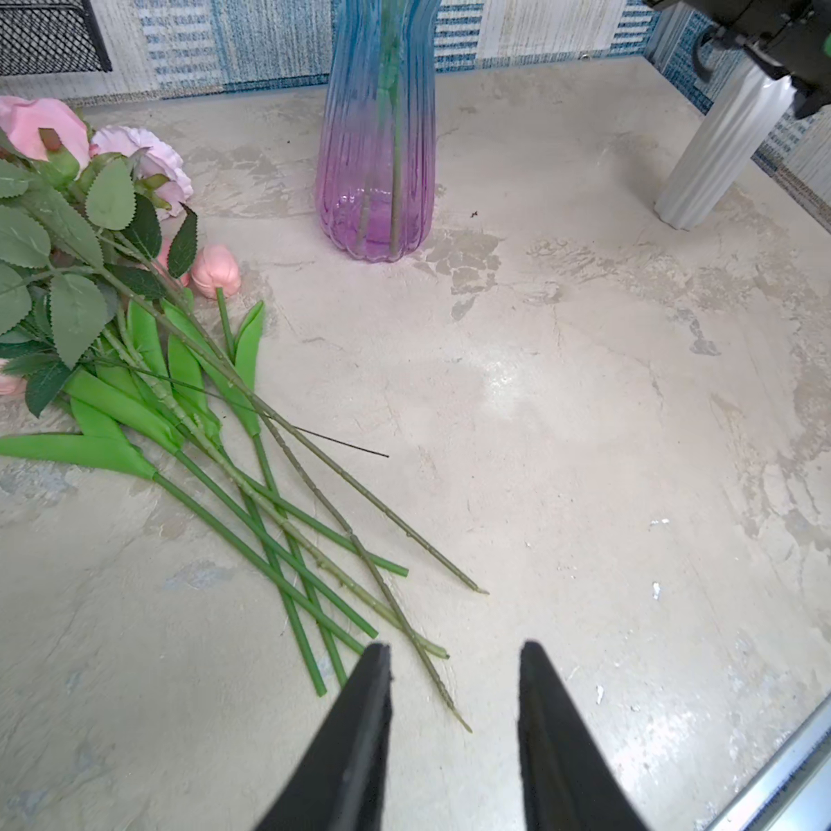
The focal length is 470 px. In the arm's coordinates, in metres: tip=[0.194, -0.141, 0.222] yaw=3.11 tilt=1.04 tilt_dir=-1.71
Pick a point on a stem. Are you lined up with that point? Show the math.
Stem: at (201, 512)
Going straight down, the gripper lands at: (393, 699)
Gap right in the picture ≈ -0.128 m
Gap up in the picture ≈ 0.095 m
Picture right, in the arm's axes = (cos(yaw), sin(yaw)) = (cos(3.11), sin(3.11)) = (-1.000, 0.032)
Picture up, in the arm's axes = (-sin(yaw), cos(yaw)) = (-0.032, -1.000)
Move = gap right * picture right + gap up * picture up = -0.128 * (-1.000, 0.032) + 0.095 * (-0.032, -1.000) = (0.125, -0.099) m
Goal = tip + move = (0.194, -0.141) + (0.125, -0.099) = (0.319, -0.240) m
Distance to move = sqrt(0.125^2 + (-0.099)^2) = 0.159 m
Lined up (within 0.02 m)? 0.159 >= 0.02, so no
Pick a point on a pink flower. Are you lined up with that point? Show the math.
Pink flower: at (25, 116)
Going straight down, the gripper lands at: (393, 699)
Gap right in the picture ≈ -0.245 m
Gap up in the picture ≈ 0.274 m
Picture right, in the arm's axes = (cos(yaw), sin(yaw)) = (cos(3.11), sin(3.11)) = (-1.000, 0.032)
Picture up, in the arm's axes = (-sin(yaw), cos(yaw)) = (-0.032, -1.000)
Move = gap right * picture right + gap up * picture up = -0.245 * (-1.000, 0.032) + 0.274 * (-0.032, -1.000) = (0.236, -0.282) m
Goal = tip + move = (0.194, -0.141) + (0.236, -0.282) = (0.430, -0.423) m
Distance to move = sqrt(0.236^2 + (-0.282)^2) = 0.368 m
Lined up (within 0.02 m)? 0.368 >= 0.02, so no
